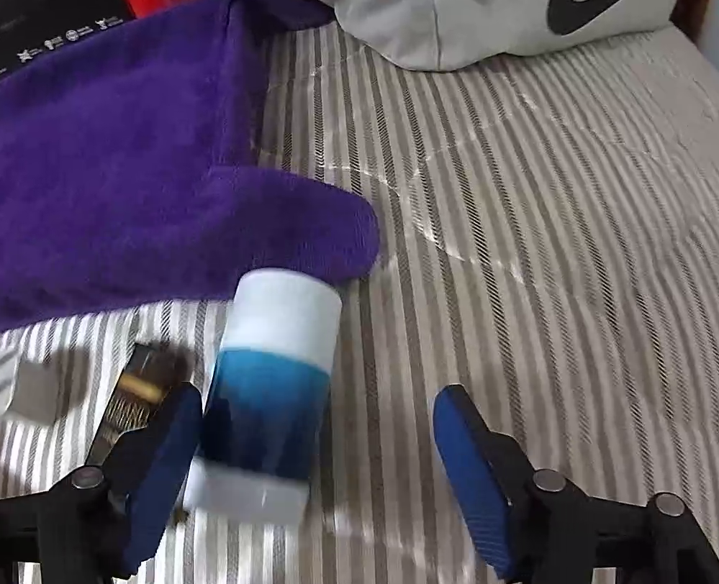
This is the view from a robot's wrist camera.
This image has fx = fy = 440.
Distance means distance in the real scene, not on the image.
Checking: how far is the spot at (366, 522) from the spot at (34, 395)?
13.5 centimeters

In three-dimensional space, how far apart are the spot at (403, 260) and the spot at (327, 177)?
5.6 centimeters

Compute the depth of the spot at (72, 233) in camera coordinates.
18.8 centimeters

Please tell me the depth of the spot at (366, 522) as seen from the camera.
12.5 centimeters

What's the z-distance of the spot at (403, 260) from the camera?
17.0 centimeters

The spot at (696, 331) closer than the spot at (327, 177)? Write 1 for yes and 0 for no.
1

Estimate the distance from the camera to the spot at (347, 502).
12.9 centimeters

